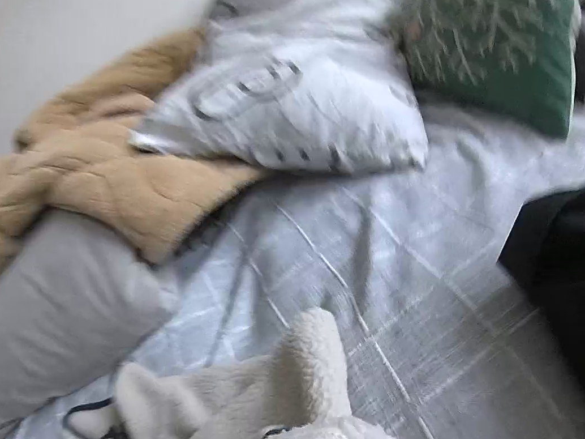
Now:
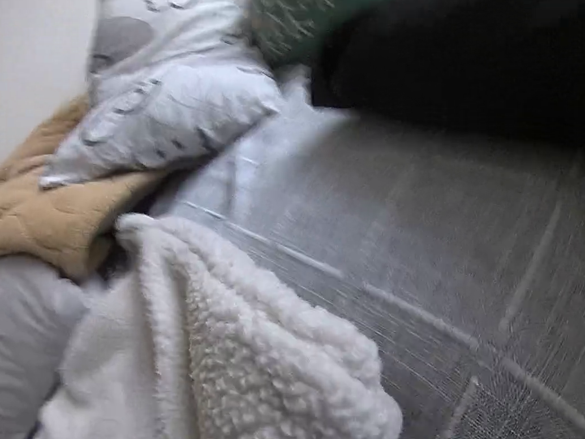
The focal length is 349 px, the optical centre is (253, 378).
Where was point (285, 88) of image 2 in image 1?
[433, 132]
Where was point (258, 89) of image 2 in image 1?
[409, 130]
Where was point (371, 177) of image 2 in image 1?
[522, 416]
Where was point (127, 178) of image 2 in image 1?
[235, 170]
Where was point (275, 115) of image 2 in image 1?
[419, 171]
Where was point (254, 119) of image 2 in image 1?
[395, 163]
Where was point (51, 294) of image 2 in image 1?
[125, 280]
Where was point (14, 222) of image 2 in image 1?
[95, 184]
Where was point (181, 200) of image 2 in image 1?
[290, 218]
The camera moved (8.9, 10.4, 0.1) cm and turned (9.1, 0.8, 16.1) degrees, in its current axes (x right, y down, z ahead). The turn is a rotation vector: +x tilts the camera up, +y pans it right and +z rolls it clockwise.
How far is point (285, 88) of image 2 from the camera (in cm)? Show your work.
Match in image 1: (433, 132)
Lens distortion: too large to triangulate
Depth by eye ≈ 35.8 cm
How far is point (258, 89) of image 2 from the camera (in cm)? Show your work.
Match in image 1: (409, 130)
Lens distortion: too large to triangulate
Depth by eye ≈ 34.0 cm
